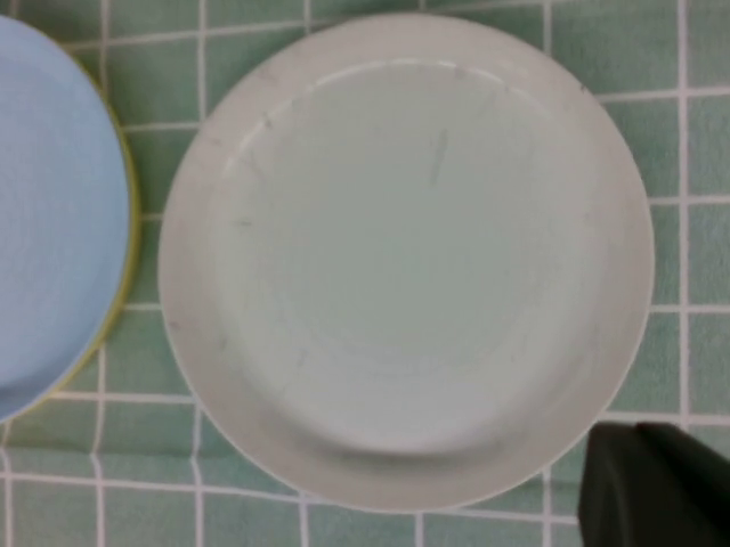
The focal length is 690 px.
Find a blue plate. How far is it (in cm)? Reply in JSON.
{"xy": [51, 218], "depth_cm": 32.6}
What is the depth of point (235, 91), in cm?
29.4
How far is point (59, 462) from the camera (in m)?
0.331
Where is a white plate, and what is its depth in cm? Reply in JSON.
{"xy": [405, 256], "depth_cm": 28.9}
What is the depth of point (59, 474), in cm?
33.1
